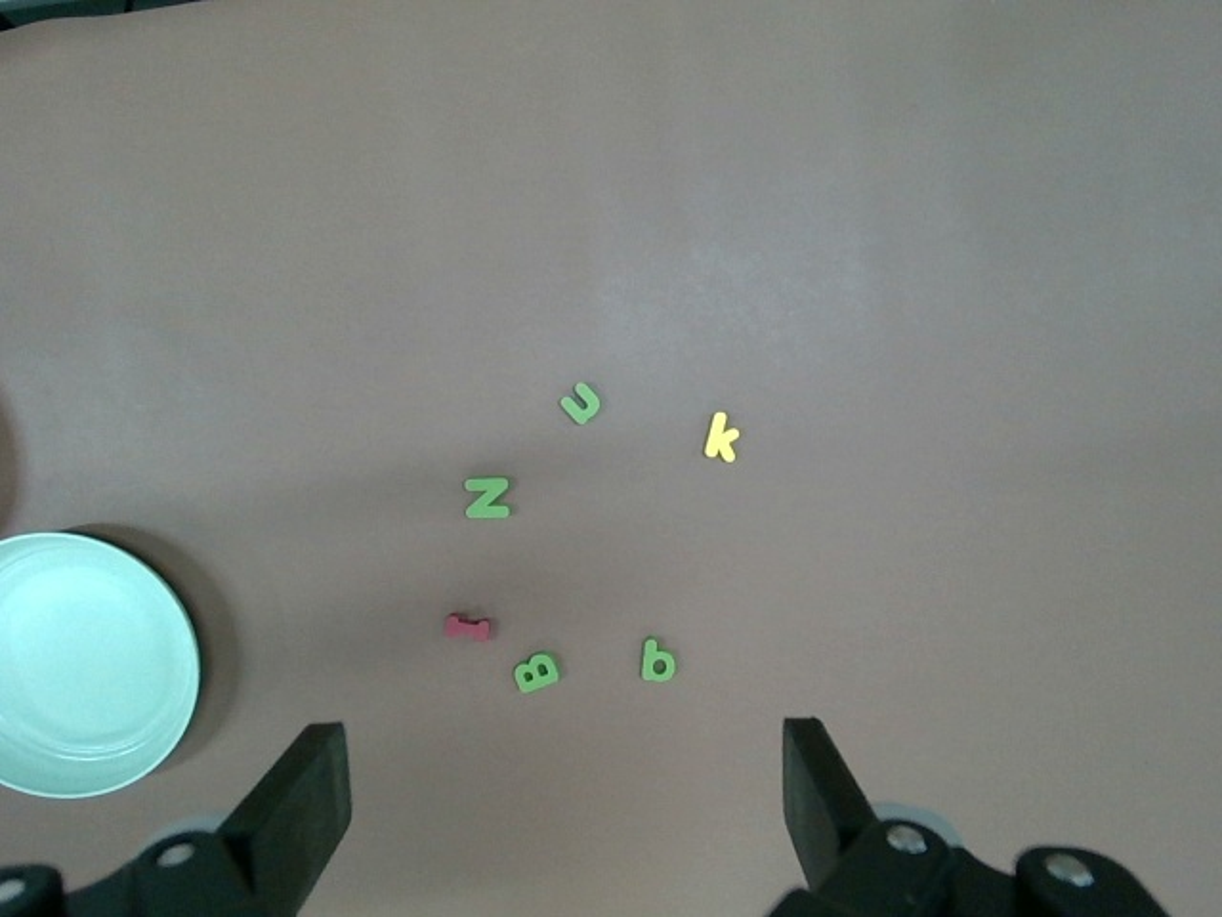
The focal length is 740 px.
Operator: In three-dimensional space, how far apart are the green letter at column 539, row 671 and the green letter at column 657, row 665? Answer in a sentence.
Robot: The distance is about 8.9 centimeters.
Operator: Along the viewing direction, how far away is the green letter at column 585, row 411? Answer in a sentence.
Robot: It's roughly 53.5 centimeters from the lens.
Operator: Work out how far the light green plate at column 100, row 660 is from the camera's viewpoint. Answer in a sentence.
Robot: That's 55.0 centimeters.
